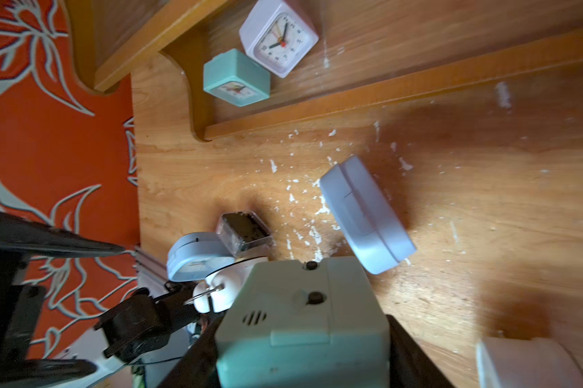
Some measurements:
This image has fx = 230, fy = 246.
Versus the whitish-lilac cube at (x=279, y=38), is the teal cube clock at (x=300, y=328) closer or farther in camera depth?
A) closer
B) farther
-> A
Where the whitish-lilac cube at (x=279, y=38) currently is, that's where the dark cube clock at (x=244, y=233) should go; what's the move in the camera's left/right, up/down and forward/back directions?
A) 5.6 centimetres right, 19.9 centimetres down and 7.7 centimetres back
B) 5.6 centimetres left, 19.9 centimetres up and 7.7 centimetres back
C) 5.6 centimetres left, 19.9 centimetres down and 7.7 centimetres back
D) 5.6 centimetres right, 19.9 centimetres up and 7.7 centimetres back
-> D
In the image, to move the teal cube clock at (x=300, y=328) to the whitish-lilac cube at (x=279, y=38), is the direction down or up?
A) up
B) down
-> A
